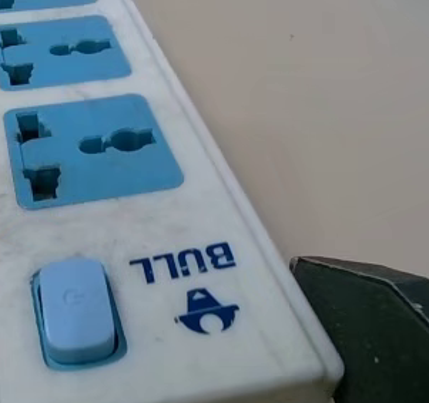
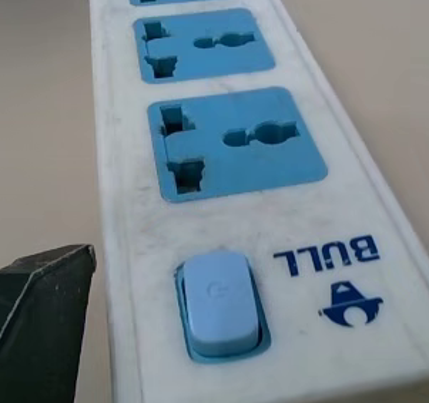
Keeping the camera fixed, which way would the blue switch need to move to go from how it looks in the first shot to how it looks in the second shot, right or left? right
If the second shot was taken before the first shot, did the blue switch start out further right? yes
